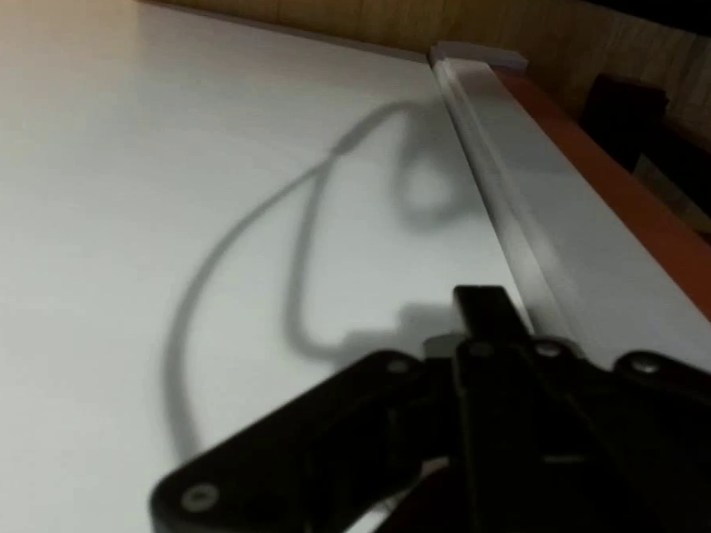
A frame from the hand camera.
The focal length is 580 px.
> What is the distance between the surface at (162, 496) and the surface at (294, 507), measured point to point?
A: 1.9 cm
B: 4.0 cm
A
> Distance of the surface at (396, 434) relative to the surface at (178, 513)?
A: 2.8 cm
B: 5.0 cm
B
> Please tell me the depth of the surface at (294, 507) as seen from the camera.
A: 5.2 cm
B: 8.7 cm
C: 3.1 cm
B
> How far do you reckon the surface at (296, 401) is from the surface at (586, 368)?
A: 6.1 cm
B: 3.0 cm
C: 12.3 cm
A
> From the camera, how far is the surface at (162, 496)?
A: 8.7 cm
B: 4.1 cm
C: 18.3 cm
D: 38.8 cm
A
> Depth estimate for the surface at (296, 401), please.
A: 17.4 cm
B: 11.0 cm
B
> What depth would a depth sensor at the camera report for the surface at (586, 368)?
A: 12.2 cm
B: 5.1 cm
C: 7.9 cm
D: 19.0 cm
A
